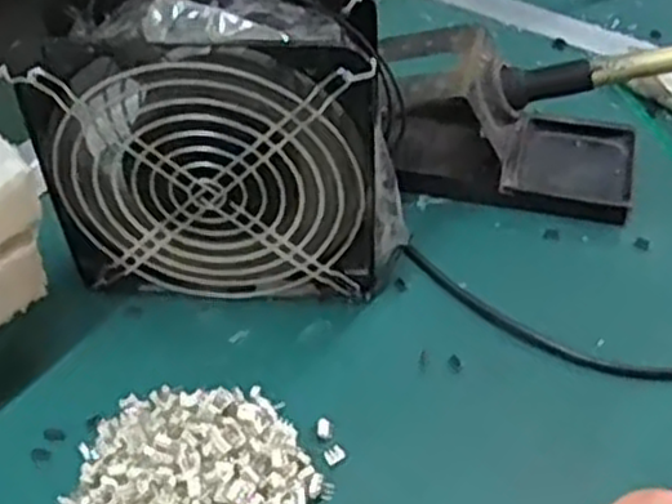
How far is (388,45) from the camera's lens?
1.651 ft

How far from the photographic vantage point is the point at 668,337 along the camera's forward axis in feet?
1.41

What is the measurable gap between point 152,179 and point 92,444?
0.388 ft

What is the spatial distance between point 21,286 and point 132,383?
7.1 centimetres

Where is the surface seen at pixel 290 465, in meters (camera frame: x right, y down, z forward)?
(-0.019, 0.089, 0.375)

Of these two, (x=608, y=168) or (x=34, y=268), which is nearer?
(x=34, y=268)

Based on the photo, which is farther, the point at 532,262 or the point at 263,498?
the point at 532,262

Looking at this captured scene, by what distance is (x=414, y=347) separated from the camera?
43.1cm

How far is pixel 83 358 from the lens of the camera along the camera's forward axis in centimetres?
43.2

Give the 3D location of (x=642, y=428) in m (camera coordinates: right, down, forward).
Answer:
(0.136, 0.078, 0.398)

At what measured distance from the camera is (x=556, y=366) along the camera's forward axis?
41.7 cm

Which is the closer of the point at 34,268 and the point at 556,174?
the point at 34,268

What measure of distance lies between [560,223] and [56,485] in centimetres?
28.3

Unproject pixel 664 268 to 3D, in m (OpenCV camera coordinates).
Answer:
(0.170, 0.009, 0.461)

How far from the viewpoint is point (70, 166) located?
0.40 m

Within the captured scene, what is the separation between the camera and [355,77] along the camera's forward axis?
1.159ft

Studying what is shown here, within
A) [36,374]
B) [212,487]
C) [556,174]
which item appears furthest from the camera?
[556,174]

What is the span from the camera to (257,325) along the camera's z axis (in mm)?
441

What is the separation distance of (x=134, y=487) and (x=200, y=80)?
16.8 centimetres

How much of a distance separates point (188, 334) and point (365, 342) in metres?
0.09

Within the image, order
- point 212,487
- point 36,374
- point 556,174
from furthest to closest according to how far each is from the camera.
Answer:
1. point 556,174
2. point 36,374
3. point 212,487

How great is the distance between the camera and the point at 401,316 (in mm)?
443

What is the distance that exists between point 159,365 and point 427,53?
22.2 cm
